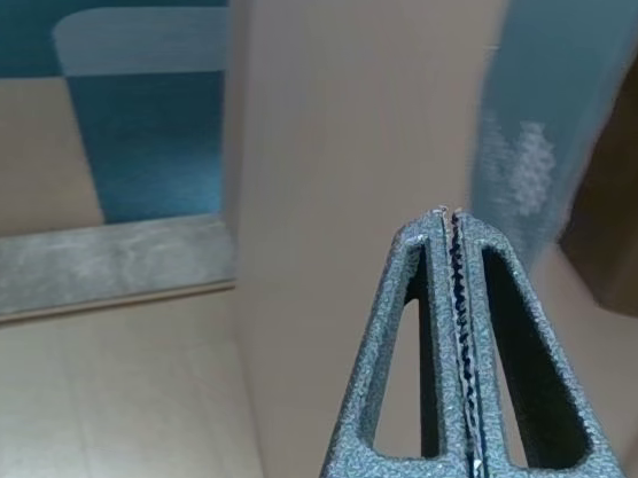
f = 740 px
- How far off is the point at <513, 96> from the point at <26, 366>, in meters? No need to be exact. Return JSON.
- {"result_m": 1.2}
- The point at <129, 33> or the sign @ <555, 77>: which one is farther away from the camera? Return JSON.
- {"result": "point at <129, 33>"}
- Answer this for the image: the point at <513, 96> closer to the camera than the point at <85, 116>? Return JSON.
- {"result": true}
- How far is the point at <316, 304> from me, looking through this camera, in meters? No need to be exact. Return JSON.
- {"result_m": 0.8}
- Compute the norm of the vector from the point at <193, 6> to the sign @ <555, 77>. Report lengths in meters. No need to be exact. Return JSON.
- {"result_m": 2.5}
- Tell me if the point at <193, 6> is farther away than the point at <26, 366>. Return JSON.
- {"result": true}
